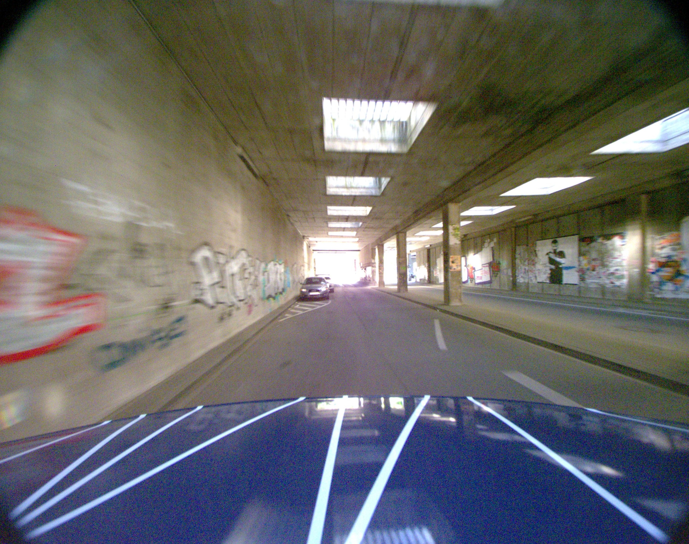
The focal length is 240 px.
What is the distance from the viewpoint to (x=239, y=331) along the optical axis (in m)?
6.40

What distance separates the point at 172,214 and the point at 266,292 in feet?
18.1

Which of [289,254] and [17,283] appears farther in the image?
[289,254]

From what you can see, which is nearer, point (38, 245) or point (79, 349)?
point (38, 245)

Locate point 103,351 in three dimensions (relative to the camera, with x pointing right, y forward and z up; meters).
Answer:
(-2.60, 2.60, -0.82)

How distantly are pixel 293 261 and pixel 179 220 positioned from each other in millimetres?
11911

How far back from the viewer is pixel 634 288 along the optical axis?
404 inches

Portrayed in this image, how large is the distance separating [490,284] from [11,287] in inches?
914

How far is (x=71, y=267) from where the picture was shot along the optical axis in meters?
2.31

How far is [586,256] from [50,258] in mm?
18157

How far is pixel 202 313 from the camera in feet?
15.0

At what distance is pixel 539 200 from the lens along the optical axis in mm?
11549

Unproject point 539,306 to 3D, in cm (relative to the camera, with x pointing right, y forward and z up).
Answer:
(852, 1067, -142)

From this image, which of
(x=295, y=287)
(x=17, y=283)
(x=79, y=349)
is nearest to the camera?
(x=17, y=283)

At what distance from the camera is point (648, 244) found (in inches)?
391

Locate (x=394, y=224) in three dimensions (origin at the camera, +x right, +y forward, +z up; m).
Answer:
(3.20, 16.11, 3.36)

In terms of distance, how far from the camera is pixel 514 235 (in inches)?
673

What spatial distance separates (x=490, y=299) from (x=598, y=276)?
15.6ft

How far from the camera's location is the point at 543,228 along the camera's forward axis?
14864mm

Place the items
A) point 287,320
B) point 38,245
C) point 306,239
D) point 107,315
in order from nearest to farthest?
1. point 38,245
2. point 107,315
3. point 287,320
4. point 306,239

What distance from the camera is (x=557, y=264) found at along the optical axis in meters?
14.1

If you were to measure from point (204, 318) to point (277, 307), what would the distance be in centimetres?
624

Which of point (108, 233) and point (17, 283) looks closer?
point (17, 283)
